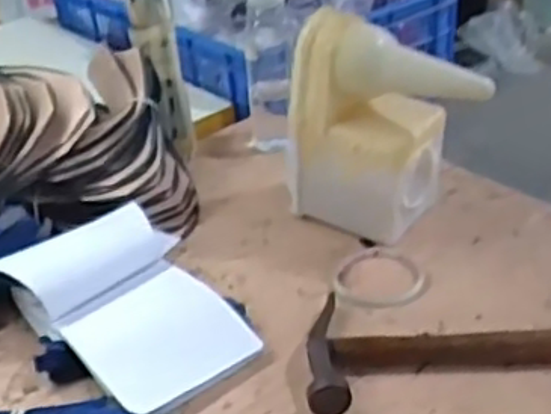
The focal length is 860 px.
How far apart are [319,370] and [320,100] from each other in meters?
0.267

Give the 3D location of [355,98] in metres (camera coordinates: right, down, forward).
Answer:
(0.076, -0.102, 0.808)

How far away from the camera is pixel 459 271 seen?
0.795 metres

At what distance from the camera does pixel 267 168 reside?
96.5 centimetres

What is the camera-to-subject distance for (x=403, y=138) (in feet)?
2.626

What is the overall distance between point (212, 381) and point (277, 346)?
6.3 cm

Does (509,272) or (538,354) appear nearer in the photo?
(538,354)

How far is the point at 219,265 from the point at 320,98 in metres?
0.185

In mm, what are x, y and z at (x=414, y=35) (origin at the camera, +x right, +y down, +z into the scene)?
(204, -251, 1250)

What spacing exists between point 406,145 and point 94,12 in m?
0.765

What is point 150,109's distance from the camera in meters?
0.919

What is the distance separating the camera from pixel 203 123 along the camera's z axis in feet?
3.663

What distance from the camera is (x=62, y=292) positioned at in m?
0.740

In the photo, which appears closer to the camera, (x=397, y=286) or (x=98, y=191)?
(x=397, y=286)

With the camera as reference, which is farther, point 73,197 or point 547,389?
point 73,197

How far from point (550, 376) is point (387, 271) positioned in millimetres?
181

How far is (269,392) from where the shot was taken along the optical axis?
2.242 ft

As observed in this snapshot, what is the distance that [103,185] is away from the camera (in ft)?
2.872

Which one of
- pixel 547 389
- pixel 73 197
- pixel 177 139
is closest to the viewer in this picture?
pixel 547 389

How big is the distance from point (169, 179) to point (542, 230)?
39.5 cm

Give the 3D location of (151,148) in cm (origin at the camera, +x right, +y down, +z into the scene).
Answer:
(-12.9, -6.1, 90.0)

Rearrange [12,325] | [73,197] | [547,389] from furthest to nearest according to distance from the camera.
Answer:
[73,197] → [12,325] → [547,389]

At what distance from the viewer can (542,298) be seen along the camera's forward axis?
766mm
